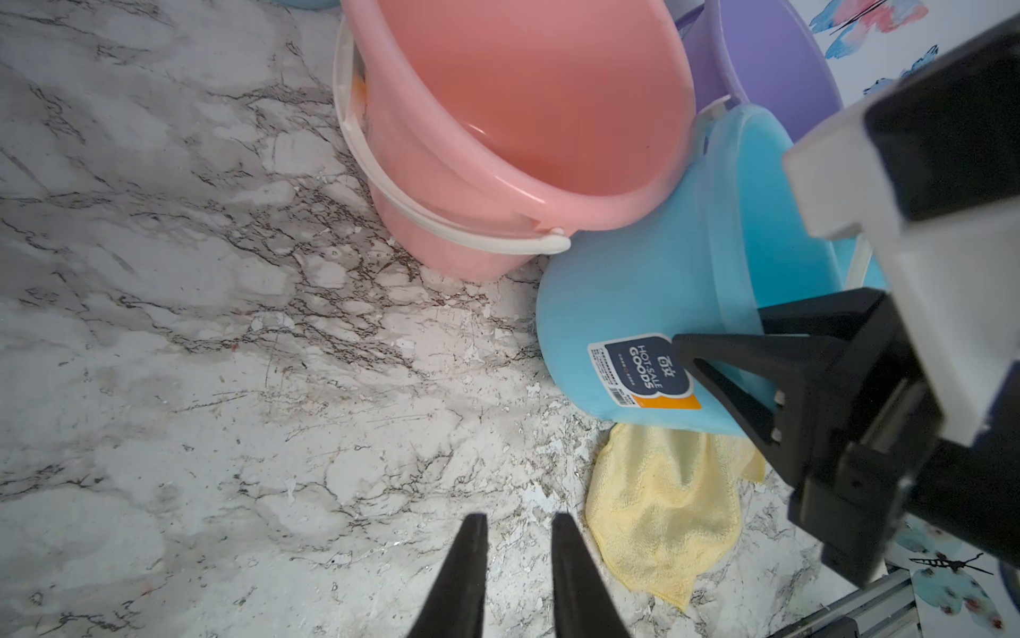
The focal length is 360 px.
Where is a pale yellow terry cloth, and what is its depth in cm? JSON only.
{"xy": [664, 501], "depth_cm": 34.5}
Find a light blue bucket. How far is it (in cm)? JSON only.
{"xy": [720, 255], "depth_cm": 16.6}
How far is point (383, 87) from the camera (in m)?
0.149
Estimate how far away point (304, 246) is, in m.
0.283
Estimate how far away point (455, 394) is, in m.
0.313
